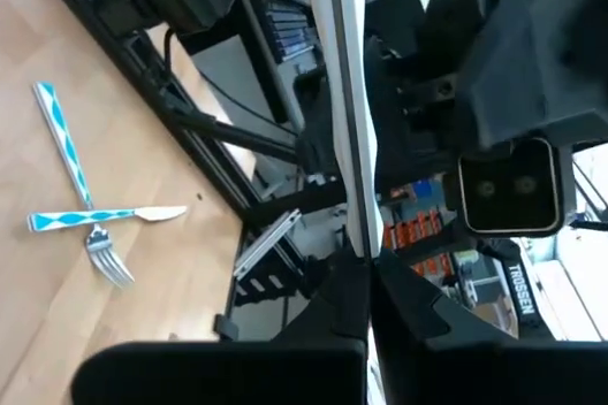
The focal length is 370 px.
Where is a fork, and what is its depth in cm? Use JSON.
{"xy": [107, 261], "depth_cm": 37.6}
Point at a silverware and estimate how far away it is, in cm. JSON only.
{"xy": [45, 221], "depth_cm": 31.3}
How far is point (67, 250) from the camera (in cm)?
34.0
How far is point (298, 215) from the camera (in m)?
0.656
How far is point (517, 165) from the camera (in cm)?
17.2
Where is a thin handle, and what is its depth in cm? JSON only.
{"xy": [45, 92], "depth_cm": 35.4}
